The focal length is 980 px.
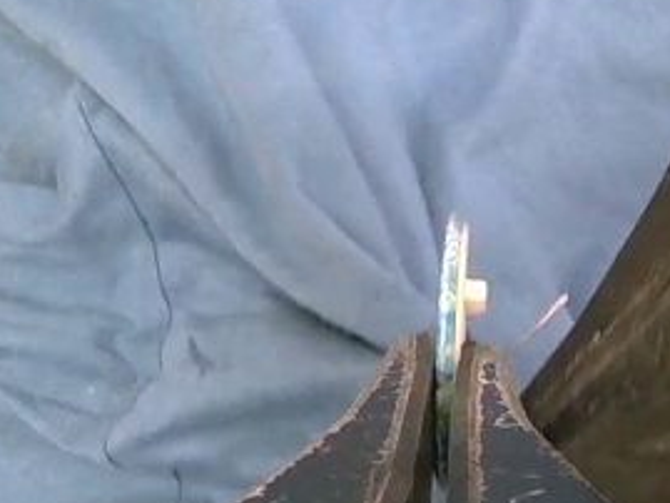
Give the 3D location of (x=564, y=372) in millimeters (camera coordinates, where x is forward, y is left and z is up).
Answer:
(148, -35, -19)

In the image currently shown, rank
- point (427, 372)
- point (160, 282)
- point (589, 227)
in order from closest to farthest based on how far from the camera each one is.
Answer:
point (427, 372) → point (160, 282) → point (589, 227)

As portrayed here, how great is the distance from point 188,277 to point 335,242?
39 millimetres

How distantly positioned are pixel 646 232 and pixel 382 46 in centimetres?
16.8

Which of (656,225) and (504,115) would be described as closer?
(656,225)

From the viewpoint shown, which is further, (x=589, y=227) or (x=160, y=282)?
(x=589, y=227)

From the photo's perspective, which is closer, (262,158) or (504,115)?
(262,158)

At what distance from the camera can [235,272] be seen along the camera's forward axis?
0.848ft

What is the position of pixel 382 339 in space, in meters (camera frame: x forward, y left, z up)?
(0.257, -0.013, -0.023)

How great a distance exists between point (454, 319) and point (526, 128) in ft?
0.536

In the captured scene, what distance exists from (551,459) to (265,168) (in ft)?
0.594

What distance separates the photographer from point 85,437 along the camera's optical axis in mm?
245

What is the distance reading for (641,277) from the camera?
0.136m

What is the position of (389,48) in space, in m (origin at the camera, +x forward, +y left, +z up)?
(0.294, -0.017, 0.061)

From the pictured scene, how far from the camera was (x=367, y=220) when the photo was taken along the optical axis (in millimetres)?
269

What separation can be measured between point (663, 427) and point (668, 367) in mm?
16

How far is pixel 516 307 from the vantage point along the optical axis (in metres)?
0.267

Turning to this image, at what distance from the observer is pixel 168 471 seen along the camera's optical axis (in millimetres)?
245

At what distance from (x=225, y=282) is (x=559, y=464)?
0.558 ft

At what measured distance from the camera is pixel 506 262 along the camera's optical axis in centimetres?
27.3

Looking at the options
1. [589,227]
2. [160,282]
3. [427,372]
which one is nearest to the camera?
[427,372]

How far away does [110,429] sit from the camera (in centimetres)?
24.7

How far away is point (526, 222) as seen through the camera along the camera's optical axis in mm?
279
